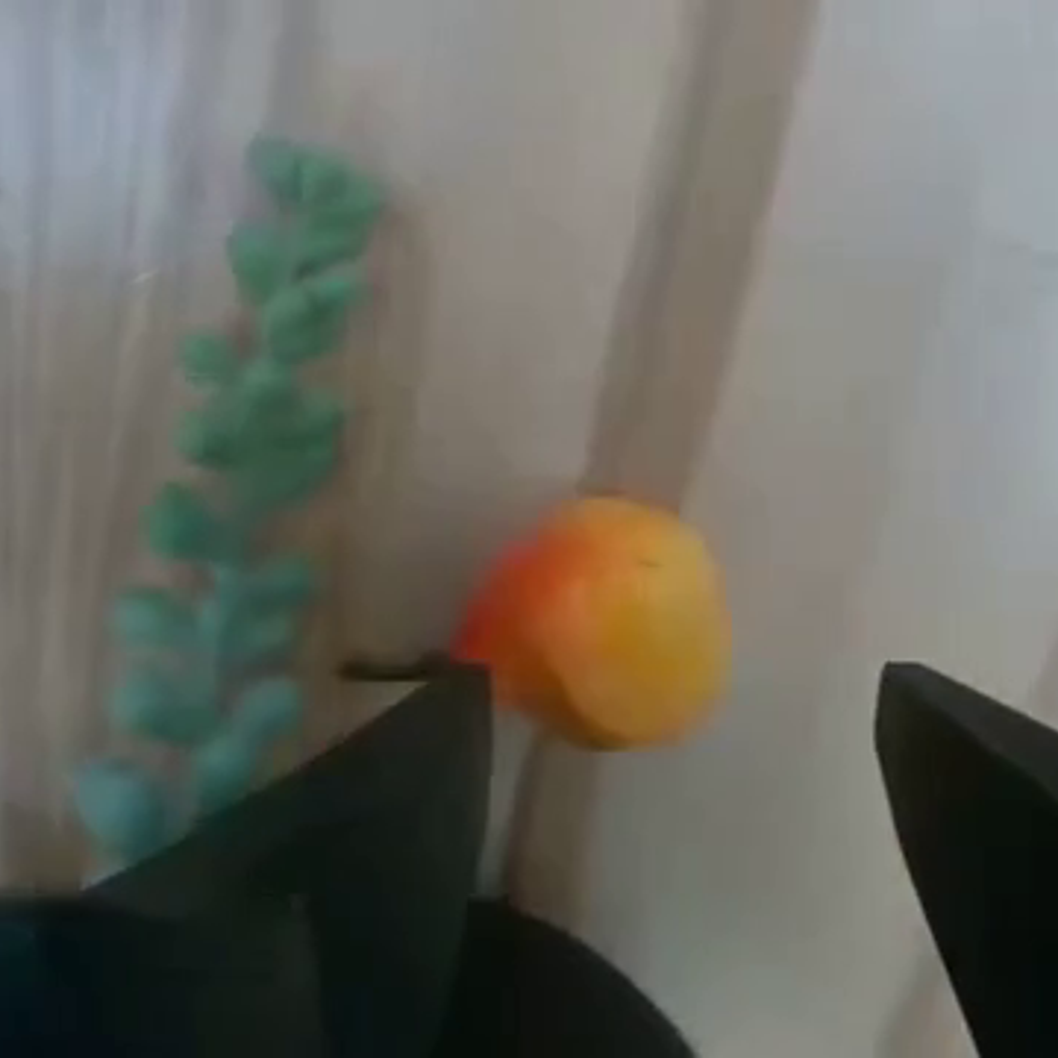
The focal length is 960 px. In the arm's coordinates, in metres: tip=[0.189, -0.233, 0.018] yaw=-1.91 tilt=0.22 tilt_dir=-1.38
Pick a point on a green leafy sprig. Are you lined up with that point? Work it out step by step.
Green leafy sprig: at (227, 530)
Going straight down, the gripper lands at: (690, 687)
Error right in the image ≈ -0.055 m
Error up in the image ≈ 0.018 m
Image right, in the arm's axes = (cos(yaw), sin(yaw)) = (cos(-1.91), sin(-1.91)) = (-0.333, -0.943)
Image up, in the arm's axes = (-sin(yaw), cos(yaw)) = (0.943, -0.333)
Move = error right · image right + error up · image up = -0.055 · (-0.333, -0.943) + 0.018 · (0.943, -0.333) = (0.035, 0.046) m
Target = tip + move = (0.189, -0.233) + (0.035, 0.046) = (0.224, -0.187) m
Distance to move = √(0.035² + 0.046²) = 0.058 m
Lined up (within 0.02 m)? 0.058 ≥ 0.02, so no
